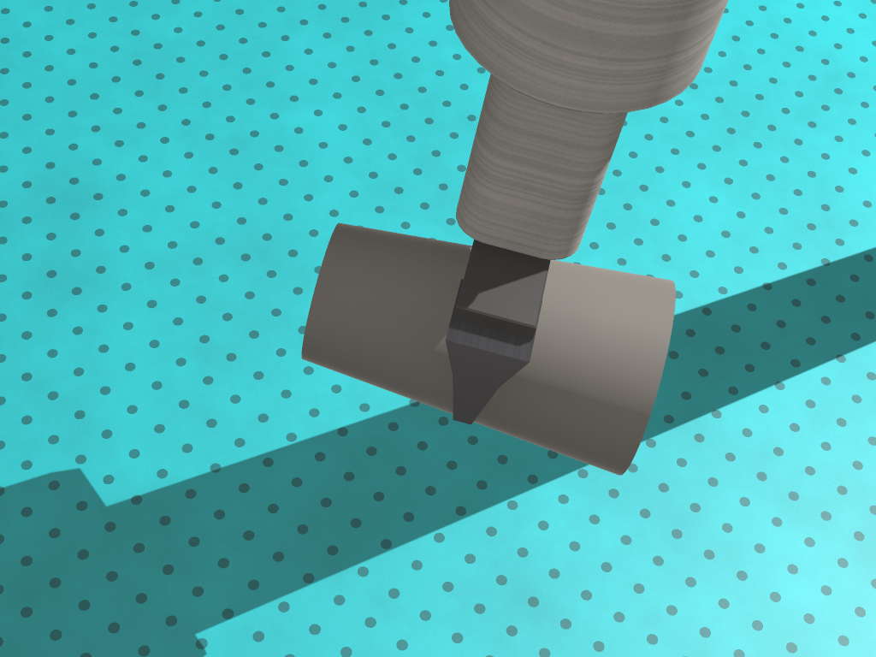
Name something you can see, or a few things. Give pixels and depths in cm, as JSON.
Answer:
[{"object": "cup", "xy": [570, 369], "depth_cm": 43.5}]

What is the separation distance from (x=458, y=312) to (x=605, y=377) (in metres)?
0.070

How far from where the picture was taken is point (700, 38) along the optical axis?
1.110 ft

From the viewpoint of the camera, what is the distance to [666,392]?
0.827 metres

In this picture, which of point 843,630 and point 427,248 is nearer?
point 427,248

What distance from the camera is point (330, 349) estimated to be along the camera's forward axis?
44.9 cm

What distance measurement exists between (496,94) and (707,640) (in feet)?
1.508

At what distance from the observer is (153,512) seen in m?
0.759

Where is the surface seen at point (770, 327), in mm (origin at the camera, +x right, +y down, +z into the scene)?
(203, -1, 860)

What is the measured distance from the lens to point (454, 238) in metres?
0.883

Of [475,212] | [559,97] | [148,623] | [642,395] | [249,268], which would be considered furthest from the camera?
[249,268]

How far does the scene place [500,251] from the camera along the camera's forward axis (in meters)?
0.398

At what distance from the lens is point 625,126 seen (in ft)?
3.112

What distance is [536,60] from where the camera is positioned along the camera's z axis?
33.5 cm

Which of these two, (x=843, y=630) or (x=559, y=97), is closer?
(x=559, y=97)

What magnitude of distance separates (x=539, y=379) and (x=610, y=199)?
490 mm

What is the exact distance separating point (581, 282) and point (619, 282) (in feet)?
0.042

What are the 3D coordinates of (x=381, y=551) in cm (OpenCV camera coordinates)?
(-3.0, 11.9, 75.6)
